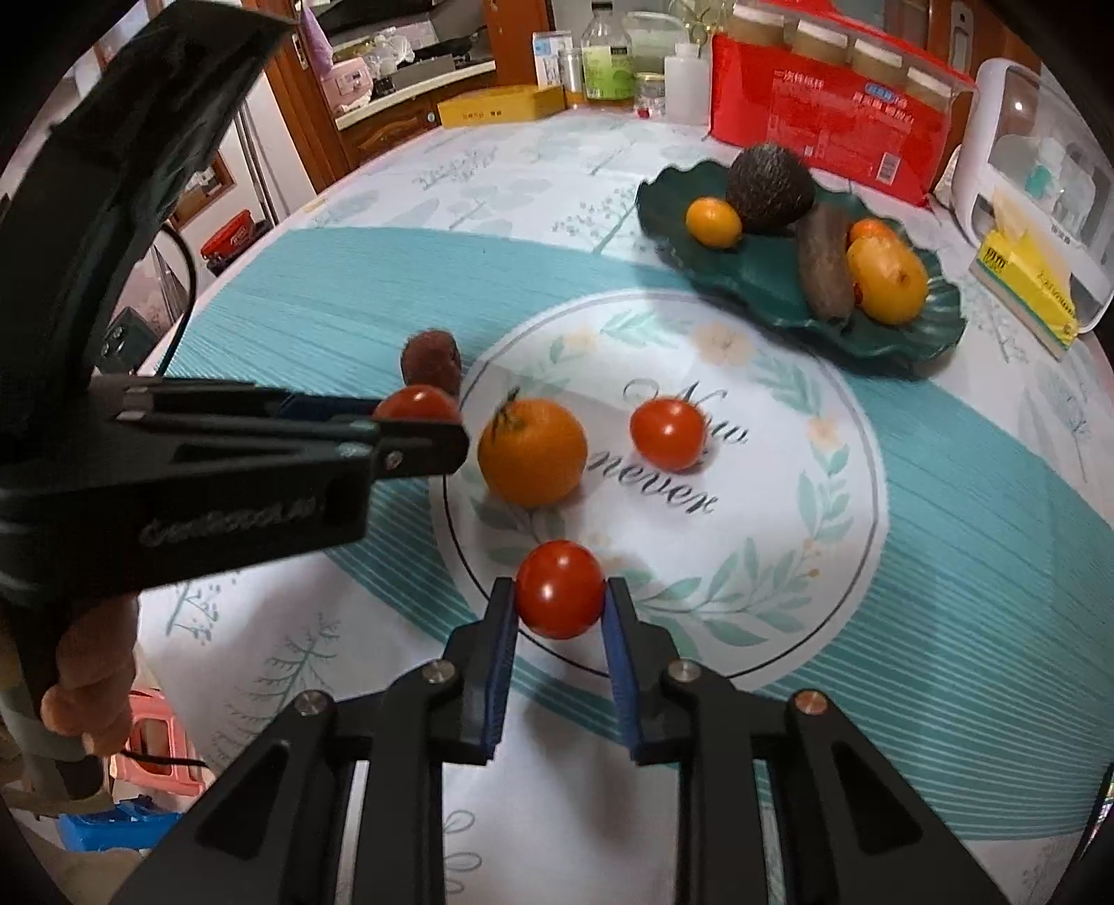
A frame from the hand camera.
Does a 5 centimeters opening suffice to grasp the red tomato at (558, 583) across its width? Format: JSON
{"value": true}
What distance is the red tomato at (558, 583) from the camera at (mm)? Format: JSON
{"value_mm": 108}
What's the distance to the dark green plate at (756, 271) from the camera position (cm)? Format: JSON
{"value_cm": 21.4}
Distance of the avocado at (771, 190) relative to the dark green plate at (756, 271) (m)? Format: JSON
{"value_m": 0.062}
